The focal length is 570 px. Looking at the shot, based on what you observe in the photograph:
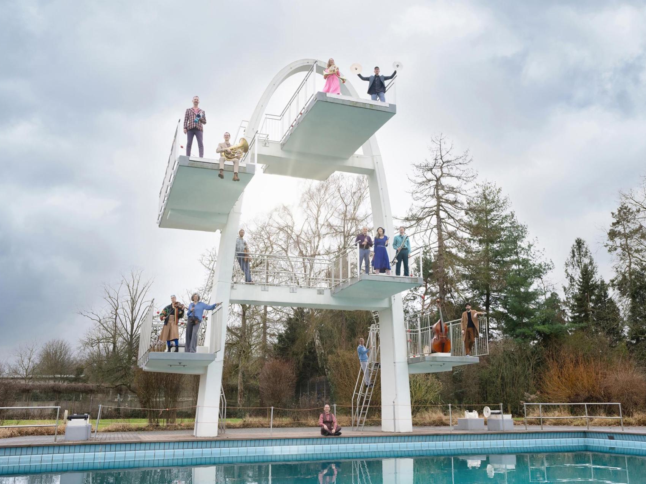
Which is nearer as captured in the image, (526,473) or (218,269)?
(526,473)

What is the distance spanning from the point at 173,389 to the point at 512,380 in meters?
14.6

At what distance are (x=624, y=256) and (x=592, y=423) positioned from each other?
10.9m

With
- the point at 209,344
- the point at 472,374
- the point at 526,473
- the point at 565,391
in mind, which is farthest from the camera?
the point at 472,374

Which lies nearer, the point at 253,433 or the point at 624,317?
the point at 253,433

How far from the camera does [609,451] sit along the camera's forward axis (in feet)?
48.4

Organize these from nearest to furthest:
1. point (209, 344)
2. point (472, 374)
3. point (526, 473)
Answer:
point (526, 473)
point (209, 344)
point (472, 374)

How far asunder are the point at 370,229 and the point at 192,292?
958 cm

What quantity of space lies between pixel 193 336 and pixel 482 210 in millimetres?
19630

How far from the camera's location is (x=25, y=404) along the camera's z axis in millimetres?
25015

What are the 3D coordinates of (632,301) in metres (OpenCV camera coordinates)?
(15.82, 3.03, 28.80)

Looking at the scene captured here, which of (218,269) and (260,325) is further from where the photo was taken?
(260,325)

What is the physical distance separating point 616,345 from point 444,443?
18.0 meters

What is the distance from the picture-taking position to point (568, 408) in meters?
21.5

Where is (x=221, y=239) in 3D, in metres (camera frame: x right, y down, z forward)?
(-2.90, -0.07, 16.31)

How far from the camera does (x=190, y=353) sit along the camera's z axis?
13908 mm

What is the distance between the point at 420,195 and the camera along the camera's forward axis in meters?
29.5

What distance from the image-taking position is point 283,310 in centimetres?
2801

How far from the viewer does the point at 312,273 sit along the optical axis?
2698cm

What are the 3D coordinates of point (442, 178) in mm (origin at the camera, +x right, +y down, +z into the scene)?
(6225, -3301, 29528)

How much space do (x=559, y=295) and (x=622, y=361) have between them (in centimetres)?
1083

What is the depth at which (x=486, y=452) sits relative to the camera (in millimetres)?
14735

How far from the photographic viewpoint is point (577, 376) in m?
21.8
